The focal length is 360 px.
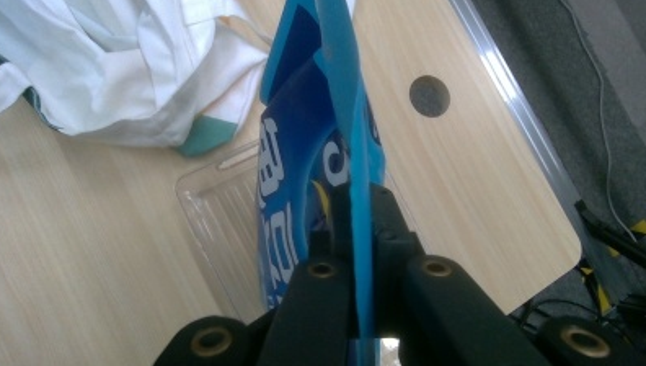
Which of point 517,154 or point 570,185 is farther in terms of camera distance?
point 570,185

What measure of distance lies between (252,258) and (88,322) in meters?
0.149

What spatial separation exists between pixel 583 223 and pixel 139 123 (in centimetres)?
136.0

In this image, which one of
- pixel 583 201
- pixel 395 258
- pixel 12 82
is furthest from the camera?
pixel 583 201

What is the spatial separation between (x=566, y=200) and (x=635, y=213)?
0.281 metres

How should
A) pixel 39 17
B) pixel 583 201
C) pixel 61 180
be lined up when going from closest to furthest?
pixel 39 17 < pixel 61 180 < pixel 583 201

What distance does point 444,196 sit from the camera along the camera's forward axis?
1.265 feet

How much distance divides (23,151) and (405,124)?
0.369m

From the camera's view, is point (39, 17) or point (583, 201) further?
point (583, 201)

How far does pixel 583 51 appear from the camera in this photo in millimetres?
1279

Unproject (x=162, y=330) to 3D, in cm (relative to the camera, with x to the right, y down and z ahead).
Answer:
(-14.4, 13.3, 31.4)

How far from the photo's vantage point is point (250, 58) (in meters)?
0.325

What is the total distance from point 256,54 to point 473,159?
0.849 ft

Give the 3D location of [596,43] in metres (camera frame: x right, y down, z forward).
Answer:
(1.002, -0.512, 1.296)

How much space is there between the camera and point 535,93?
1.214 meters

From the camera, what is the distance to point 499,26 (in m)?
1.224

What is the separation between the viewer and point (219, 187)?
13.50 inches

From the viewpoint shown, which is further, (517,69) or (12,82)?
(517,69)

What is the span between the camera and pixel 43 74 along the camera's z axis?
0.320 m

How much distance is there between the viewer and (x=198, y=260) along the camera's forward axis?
329mm

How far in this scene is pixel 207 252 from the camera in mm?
332

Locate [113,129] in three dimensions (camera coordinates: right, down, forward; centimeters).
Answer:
(-16.1, -4.1, 27.1)

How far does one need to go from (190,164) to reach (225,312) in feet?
0.474
